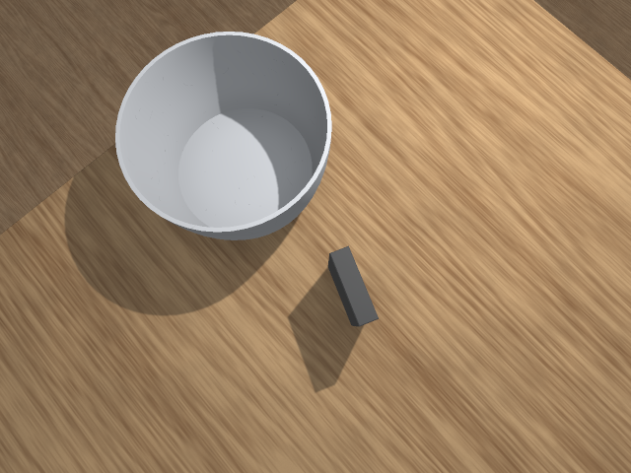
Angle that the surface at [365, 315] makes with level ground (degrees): 0°
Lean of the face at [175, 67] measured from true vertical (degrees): 3°
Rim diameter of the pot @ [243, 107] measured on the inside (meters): 0.184 metres
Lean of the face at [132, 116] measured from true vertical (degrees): 2°
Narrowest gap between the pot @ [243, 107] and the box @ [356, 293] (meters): 0.049 metres
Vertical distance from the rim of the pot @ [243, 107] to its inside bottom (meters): 0.105 metres
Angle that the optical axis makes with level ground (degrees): 78°
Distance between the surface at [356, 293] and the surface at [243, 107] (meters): 0.266 metres
